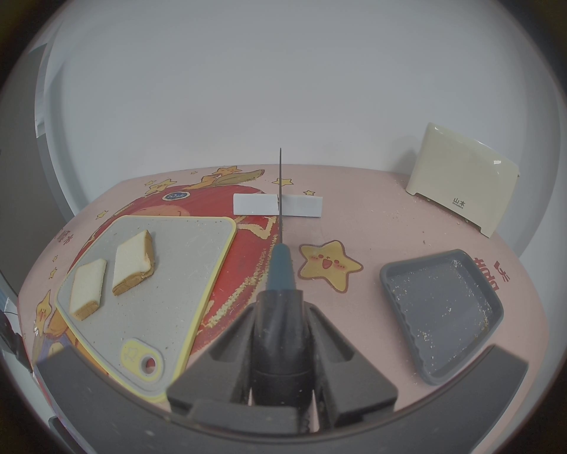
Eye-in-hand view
1. For this image, is the camera closer to the spot at pixel 152,305 or not, when compared with the spot at pixel 165,145? (Y/N)
Y
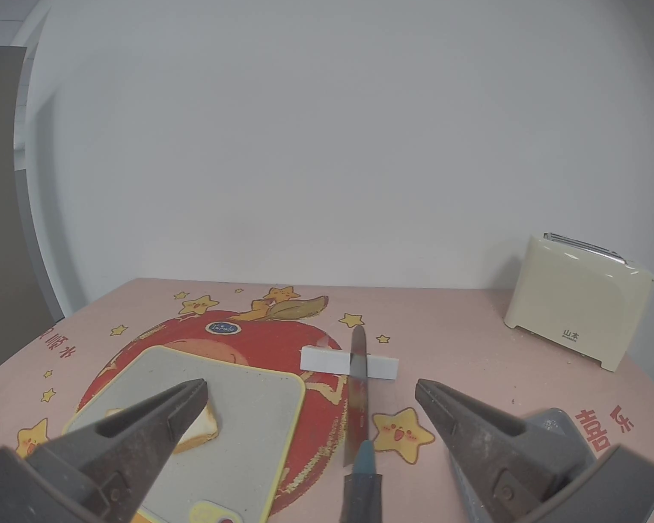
2. For this image, is the camera closer to the spot at pixel 462,104 or not, when compared with the small white block at 325,362? (Y/N)
N
